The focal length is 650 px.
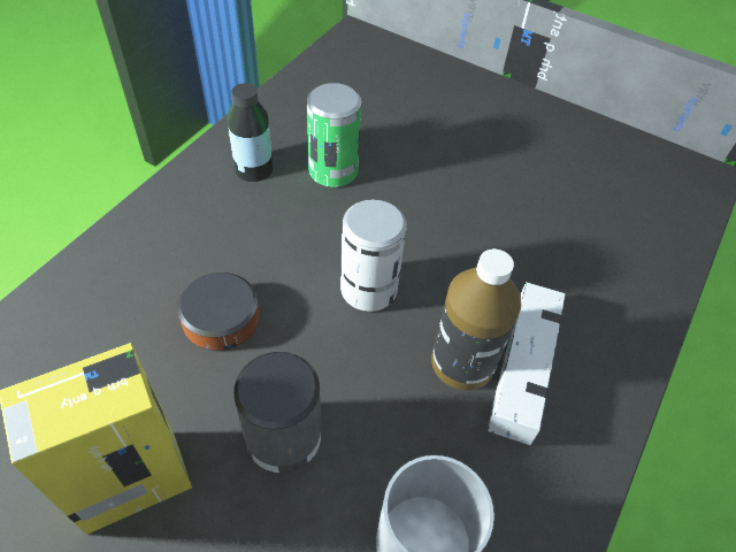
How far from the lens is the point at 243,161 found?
82.8cm

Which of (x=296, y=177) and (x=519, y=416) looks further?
(x=296, y=177)

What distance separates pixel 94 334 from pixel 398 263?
340mm

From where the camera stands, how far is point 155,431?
50.0cm

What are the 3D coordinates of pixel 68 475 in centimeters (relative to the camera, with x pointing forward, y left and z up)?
(48.8, 22.7, -15.1)

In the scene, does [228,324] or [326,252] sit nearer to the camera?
[228,324]

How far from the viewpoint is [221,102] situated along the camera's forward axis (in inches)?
81.07

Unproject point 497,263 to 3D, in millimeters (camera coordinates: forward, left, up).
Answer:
(566, -113, 11)

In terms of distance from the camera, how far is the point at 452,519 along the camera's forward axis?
600mm

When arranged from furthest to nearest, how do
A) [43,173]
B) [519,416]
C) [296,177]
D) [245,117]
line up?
[43,173] > [296,177] > [245,117] > [519,416]

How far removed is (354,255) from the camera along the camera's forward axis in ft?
2.182

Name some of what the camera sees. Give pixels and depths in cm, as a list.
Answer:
- can (334, 133): 77.9 cm
- bottle (250, 135): 79.3 cm

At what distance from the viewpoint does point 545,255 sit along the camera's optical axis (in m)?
0.803

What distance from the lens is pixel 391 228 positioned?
25.82 inches

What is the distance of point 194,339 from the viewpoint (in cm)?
68.9

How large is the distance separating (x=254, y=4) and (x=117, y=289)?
2.203m

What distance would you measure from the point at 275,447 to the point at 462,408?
0.683 ft

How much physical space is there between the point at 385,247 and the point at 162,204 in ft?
1.106
